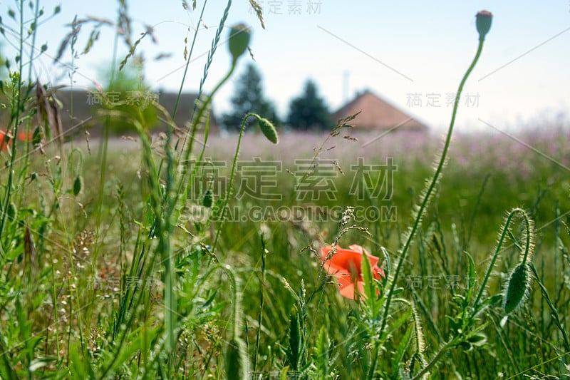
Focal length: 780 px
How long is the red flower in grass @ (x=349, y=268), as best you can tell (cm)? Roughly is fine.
5
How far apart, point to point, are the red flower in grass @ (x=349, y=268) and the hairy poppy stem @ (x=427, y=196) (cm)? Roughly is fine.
22
